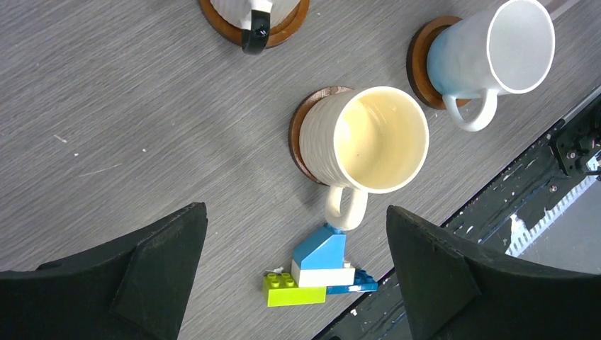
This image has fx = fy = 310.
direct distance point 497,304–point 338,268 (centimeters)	27.7
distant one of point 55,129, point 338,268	point 338,268
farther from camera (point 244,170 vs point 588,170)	point 588,170
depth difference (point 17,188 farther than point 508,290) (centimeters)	20.1
